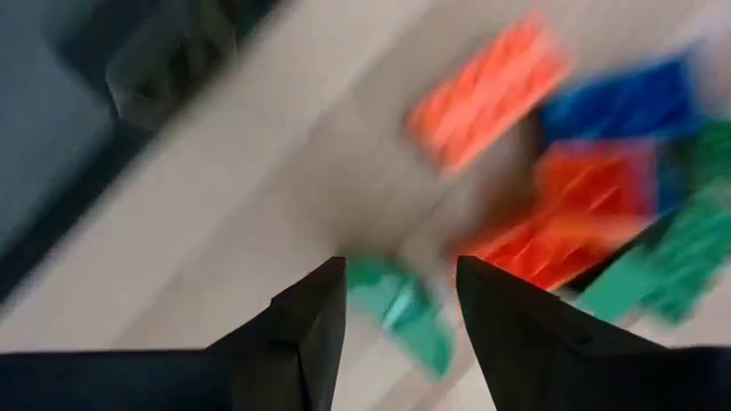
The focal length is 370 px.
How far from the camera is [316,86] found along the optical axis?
17.0 centimetres

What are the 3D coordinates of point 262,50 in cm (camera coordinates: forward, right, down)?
(16.7, -4.8, -7.1)

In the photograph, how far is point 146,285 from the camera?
0.578 feet

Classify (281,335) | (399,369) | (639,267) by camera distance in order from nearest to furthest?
(281,335) → (639,267) → (399,369)

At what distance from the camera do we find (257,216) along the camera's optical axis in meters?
0.17

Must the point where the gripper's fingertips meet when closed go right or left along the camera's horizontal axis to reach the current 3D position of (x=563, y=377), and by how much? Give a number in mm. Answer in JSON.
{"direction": "right", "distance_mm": 21}

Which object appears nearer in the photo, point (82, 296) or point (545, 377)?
point (545, 377)

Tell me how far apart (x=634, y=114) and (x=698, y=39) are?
62 millimetres

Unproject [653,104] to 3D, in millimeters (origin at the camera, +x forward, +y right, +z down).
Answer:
(161, 126, -45)

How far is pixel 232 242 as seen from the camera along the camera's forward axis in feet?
0.57

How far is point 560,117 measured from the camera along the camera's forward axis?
15.9cm

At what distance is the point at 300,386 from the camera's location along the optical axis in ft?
0.21

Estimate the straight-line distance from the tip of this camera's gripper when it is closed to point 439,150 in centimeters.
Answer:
6.9

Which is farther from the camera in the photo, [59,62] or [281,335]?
[59,62]

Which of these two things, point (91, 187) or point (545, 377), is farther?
point (91, 187)

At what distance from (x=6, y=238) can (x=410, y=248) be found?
7.27 inches

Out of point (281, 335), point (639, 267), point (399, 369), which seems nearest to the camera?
point (281, 335)

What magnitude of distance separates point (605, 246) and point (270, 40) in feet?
0.58

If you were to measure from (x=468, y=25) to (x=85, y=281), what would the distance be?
0.720 ft

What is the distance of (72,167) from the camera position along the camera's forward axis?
0.538 feet

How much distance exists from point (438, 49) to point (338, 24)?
0.155ft

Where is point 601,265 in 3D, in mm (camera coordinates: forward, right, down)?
(161, 103, 26)

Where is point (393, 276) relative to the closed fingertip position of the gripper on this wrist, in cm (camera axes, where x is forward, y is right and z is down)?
(5.3, 0.1, 1.2)

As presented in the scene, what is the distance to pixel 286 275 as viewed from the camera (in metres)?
0.18

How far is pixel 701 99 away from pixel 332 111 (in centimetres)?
16.4

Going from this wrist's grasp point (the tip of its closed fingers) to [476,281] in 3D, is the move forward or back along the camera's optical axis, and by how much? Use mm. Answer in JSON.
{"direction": "back", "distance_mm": 19}

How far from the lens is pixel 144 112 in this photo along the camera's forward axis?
0.537 ft
